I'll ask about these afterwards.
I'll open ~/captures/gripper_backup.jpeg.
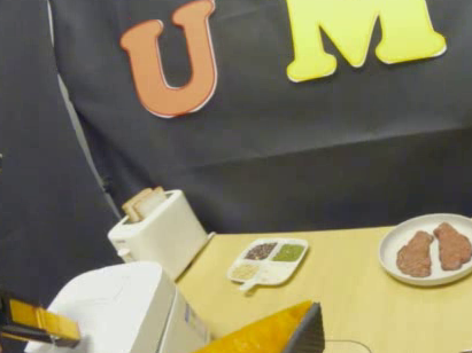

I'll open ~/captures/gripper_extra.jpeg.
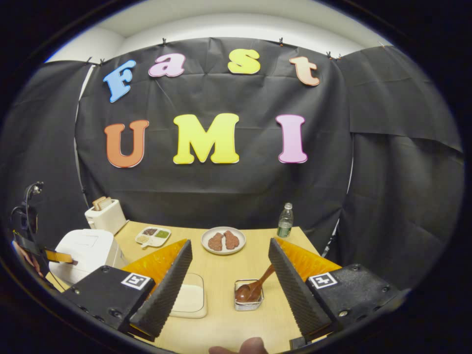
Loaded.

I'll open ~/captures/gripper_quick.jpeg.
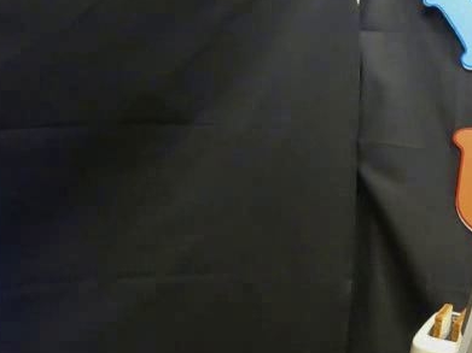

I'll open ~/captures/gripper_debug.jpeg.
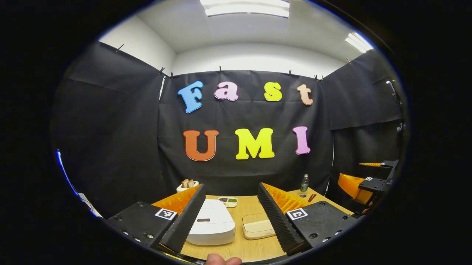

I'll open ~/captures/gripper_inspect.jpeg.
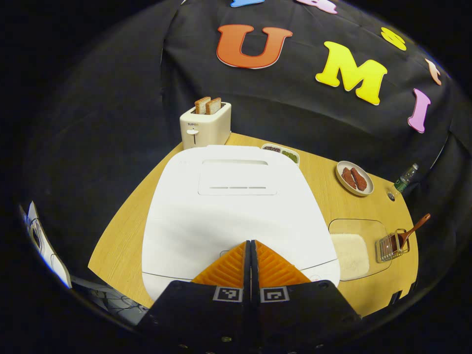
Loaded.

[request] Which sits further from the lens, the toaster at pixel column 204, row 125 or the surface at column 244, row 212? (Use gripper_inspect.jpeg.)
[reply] The toaster at pixel column 204, row 125
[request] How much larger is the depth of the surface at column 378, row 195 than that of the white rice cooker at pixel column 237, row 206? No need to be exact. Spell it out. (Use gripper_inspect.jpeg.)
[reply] Ten inches
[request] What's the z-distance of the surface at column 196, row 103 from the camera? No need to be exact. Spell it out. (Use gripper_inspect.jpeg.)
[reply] Sixteen inches
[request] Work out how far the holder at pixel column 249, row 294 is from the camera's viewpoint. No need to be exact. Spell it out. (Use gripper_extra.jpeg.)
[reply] Twelve inches
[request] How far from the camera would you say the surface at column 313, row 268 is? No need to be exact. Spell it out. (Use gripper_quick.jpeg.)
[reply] Thirty-five inches
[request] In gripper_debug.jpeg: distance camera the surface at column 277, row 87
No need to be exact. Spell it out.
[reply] Forty inches
